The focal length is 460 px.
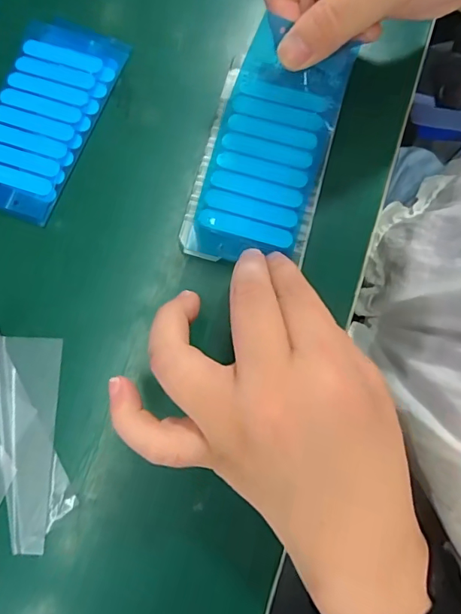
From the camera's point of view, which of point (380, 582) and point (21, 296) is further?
point (21, 296)

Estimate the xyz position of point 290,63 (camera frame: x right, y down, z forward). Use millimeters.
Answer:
(28, -115, 210)

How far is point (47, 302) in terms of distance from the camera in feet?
0.81

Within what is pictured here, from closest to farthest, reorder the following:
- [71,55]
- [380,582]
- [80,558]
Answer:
[380,582] < [80,558] < [71,55]

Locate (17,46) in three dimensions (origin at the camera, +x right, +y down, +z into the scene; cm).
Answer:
(-13.2, -16.2, 25.9)

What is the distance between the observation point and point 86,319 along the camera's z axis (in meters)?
0.25

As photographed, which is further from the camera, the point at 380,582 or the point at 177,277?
the point at 177,277

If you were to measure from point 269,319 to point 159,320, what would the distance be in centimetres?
4.5

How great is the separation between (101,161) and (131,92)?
0.156ft

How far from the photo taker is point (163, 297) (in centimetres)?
25.0

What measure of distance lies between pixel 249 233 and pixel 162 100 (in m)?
0.10

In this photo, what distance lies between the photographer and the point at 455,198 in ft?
0.91

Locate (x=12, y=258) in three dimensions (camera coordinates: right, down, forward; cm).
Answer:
(-12.3, -2.8, 24.8)

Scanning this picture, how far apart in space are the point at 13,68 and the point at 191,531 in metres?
0.28

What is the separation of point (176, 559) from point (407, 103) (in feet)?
0.93

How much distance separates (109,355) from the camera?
24.6cm

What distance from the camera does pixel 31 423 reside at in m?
0.24

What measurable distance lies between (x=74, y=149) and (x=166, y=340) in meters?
0.14

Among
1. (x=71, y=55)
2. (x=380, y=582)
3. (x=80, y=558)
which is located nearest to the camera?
(x=380, y=582)

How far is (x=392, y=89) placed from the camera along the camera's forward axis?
0.912 ft

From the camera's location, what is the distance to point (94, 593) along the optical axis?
239 millimetres

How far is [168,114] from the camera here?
0.27 meters

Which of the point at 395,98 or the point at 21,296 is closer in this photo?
the point at 21,296
